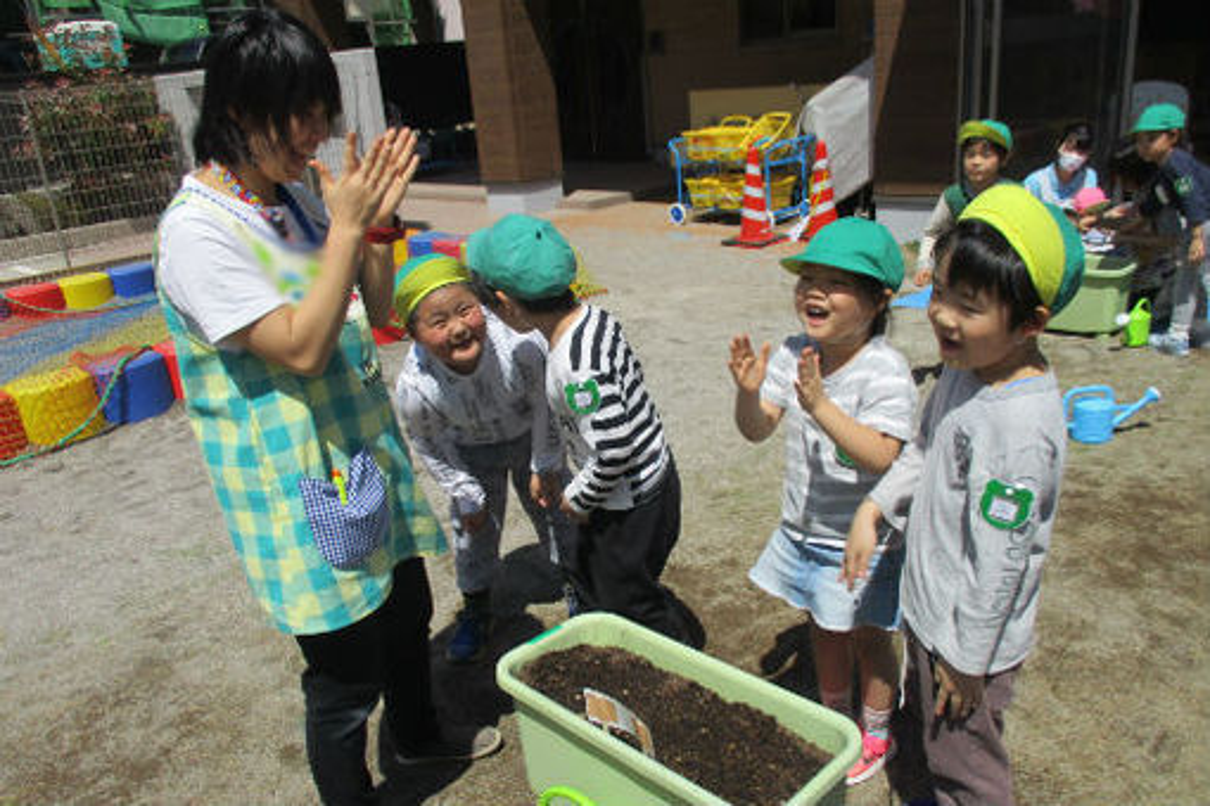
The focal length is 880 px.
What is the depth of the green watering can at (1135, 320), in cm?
523.8
